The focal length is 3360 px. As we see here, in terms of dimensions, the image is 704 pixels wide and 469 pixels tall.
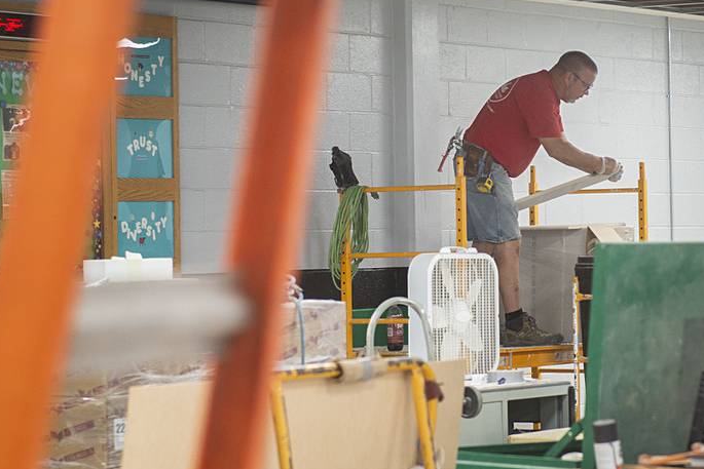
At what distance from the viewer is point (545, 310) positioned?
2005 centimetres

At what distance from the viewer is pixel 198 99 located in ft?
66.2

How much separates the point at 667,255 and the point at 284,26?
19.1 feet

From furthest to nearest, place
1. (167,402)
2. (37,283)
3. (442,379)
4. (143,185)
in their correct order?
(143,185) > (442,379) > (167,402) > (37,283)

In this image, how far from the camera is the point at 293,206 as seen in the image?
2.19m

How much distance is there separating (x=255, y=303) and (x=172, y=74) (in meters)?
17.8

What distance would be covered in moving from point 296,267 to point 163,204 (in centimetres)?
162

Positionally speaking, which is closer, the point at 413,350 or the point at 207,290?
the point at 207,290

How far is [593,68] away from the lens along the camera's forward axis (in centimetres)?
2007

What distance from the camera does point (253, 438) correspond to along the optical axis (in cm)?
215

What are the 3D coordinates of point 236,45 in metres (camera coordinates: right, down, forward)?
(-0.71, -1.16, 20.68)

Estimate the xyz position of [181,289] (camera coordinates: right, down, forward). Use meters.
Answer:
(-0.10, 0.03, 2.04)

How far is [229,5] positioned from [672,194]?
6690 millimetres

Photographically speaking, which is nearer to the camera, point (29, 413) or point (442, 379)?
point (29, 413)

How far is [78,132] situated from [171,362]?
6.93 metres

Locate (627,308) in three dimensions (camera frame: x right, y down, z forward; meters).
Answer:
(0.65, 0.17, 7.87)

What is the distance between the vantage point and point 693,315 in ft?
26.1

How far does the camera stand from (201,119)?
20194mm

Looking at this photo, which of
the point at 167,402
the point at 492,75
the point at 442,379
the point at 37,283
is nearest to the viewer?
the point at 37,283

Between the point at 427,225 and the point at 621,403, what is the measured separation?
14.7m

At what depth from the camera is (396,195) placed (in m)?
22.4

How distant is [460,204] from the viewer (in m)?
18.4

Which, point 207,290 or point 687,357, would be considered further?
point 687,357
